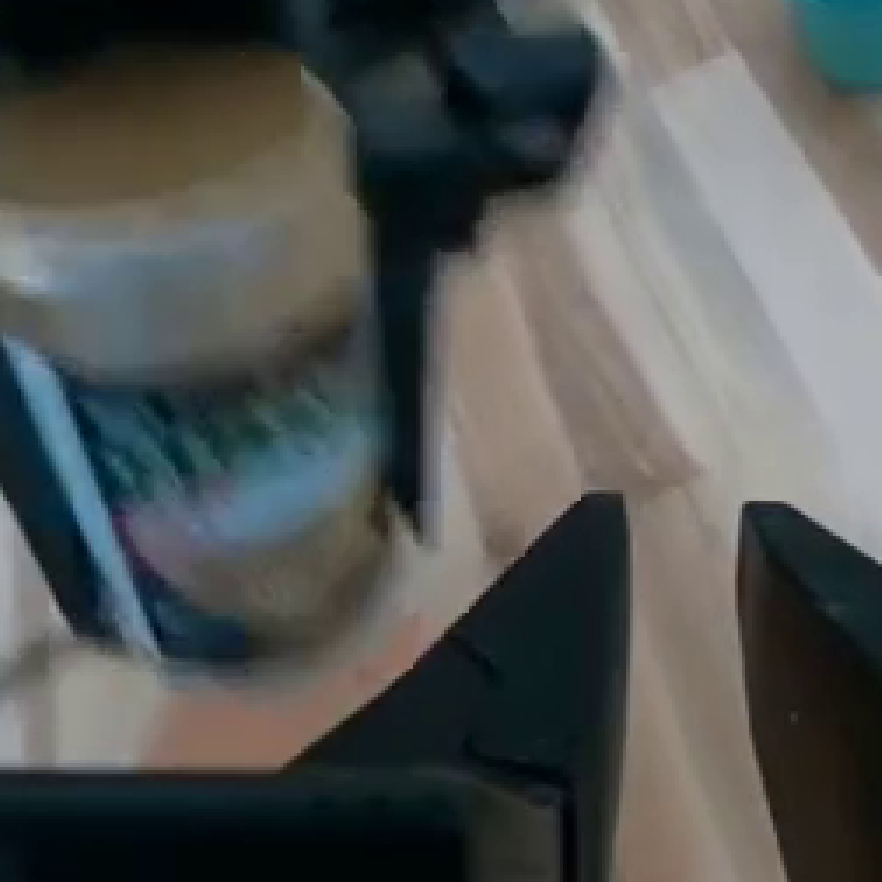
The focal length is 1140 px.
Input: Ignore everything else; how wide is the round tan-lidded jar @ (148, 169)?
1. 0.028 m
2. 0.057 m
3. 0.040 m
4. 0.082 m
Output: 2. 0.057 m
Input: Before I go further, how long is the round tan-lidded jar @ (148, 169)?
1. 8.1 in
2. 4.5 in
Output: 2. 4.5 in
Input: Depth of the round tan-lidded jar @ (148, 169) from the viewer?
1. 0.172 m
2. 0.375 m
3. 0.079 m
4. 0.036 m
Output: 1. 0.172 m
